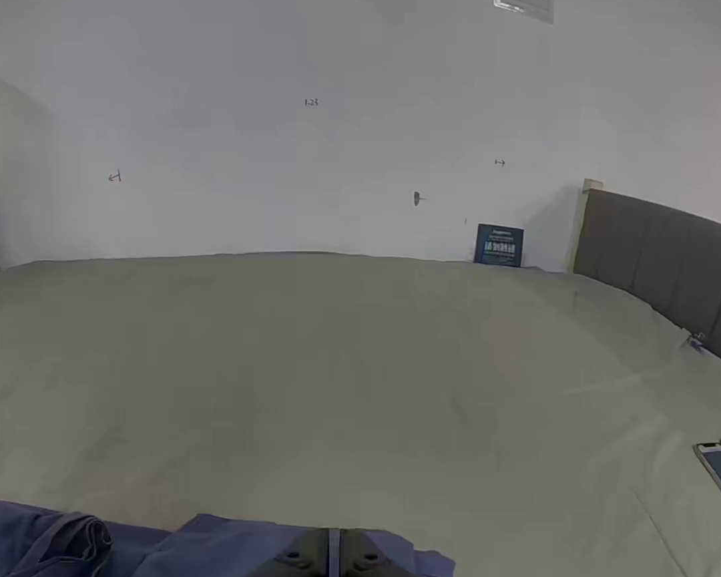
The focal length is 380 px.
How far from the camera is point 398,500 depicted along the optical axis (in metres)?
0.288

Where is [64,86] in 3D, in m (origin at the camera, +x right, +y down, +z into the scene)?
(-0.968, -0.756, 0.934)

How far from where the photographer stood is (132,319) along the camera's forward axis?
23.35 inches

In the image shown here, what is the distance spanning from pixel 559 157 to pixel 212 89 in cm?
114.0

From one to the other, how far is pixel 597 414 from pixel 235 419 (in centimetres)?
45.3

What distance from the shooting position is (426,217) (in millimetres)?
1221

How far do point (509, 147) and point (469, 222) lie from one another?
11.61 inches

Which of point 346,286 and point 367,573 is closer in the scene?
point 367,573

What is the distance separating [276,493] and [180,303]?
50.8 cm

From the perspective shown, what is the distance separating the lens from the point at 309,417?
38.6 cm

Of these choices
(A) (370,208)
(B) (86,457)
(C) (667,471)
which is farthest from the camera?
(A) (370,208)

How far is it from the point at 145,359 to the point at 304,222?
78.5 cm

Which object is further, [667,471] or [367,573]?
[667,471]

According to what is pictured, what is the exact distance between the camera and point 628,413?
427 millimetres

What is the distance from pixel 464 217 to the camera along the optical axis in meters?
1.231

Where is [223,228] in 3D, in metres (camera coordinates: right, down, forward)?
(-0.430, -0.201, 1.158)

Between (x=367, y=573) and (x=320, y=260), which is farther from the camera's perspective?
(x=320, y=260)

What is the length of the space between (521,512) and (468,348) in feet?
1.019

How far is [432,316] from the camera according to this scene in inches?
27.03

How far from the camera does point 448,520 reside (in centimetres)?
27.1

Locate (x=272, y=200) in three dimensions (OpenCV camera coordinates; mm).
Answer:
(-266, -280, 1151)

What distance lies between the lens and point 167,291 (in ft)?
2.449

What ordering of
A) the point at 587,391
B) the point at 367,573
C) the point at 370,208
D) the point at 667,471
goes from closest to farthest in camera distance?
the point at 367,573, the point at 667,471, the point at 587,391, the point at 370,208
